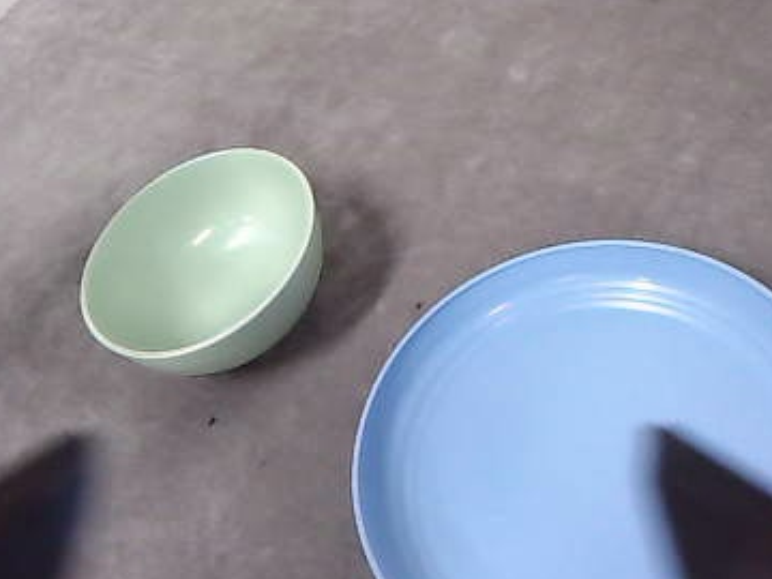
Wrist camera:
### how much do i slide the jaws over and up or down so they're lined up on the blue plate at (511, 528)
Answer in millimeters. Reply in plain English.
For a straight-on approach to the blue plate, shift the end effector 58 mm to the right and 188 mm down.

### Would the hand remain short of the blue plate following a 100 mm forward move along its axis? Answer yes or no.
Yes.

